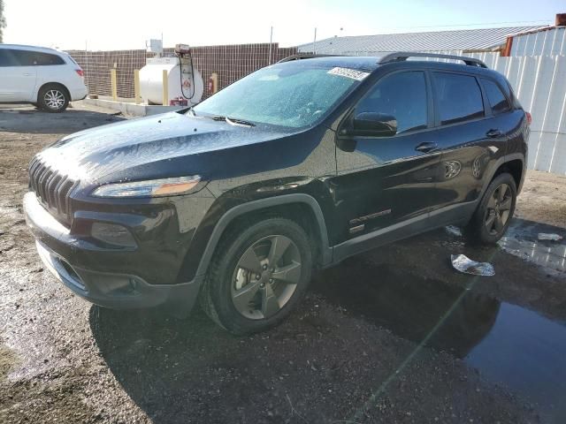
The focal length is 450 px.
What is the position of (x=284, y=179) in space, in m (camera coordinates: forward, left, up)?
(2.69, -0.01, 0.19)

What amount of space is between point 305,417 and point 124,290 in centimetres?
116

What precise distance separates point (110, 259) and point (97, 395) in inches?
28.3

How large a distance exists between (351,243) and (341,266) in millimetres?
867

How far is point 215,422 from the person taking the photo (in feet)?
7.18

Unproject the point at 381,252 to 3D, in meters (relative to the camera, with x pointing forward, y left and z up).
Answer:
(4.44, -0.98, -0.40)

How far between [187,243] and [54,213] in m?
0.85

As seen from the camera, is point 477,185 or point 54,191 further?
point 477,185

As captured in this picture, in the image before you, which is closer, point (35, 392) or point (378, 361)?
point (35, 392)

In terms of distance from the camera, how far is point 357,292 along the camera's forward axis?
11.7 ft

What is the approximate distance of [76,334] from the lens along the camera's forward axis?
110 inches

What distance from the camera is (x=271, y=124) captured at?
10.2ft

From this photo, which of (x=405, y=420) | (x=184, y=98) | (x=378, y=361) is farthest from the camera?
(x=184, y=98)

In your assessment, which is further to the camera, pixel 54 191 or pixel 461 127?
pixel 461 127

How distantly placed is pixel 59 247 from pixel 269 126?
150 cm

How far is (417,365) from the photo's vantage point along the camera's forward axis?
2707 mm

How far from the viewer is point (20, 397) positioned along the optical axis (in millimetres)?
2268

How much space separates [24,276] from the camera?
3.48 meters

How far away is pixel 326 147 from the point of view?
2906 millimetres

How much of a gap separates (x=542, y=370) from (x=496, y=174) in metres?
2.35

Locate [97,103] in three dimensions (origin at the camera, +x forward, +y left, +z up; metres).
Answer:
(16.00, 6.64, 3.88)

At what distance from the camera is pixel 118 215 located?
2250 millimetres

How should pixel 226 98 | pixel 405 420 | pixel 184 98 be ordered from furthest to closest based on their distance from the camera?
1. pixel 184 98
2. pixel 226 98
3. pixel 405 420
